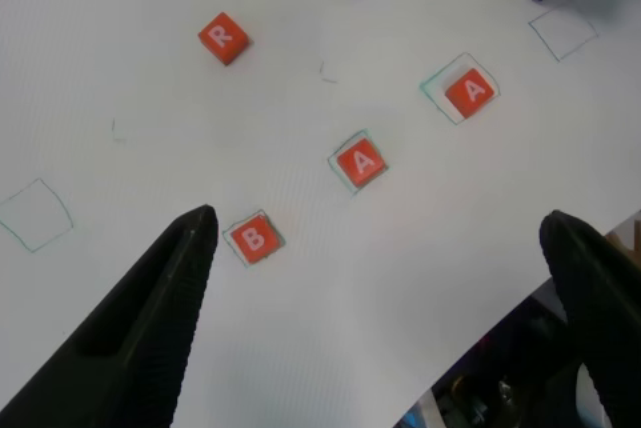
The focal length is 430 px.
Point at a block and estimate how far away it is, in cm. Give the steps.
Location: (224, 39)
Endpoints: (211, 51), (236, 26)
Size in pixels = √((236 - 211)² + (51 - 26)²) = 35 px
Actual size ≈ 3.0 cm
Depth = focal length · actual size / size in pixels = 430 · 3.0 / 35 = 36.9 cm
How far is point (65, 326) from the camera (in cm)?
35.0
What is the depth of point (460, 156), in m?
0.384
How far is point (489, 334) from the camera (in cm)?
39.5
